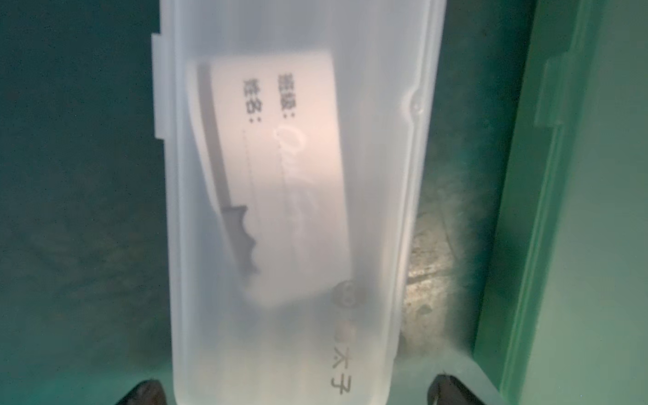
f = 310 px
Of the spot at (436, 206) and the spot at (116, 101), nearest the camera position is the spot at (116, 101).
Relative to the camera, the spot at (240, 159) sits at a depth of 8.6 cm.
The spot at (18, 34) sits 8.5 cm from the camera.
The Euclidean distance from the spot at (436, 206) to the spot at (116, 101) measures 11.2 cm.
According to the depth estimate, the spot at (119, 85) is 9.2 cm from the camera.
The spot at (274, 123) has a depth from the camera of 8.5 cm.
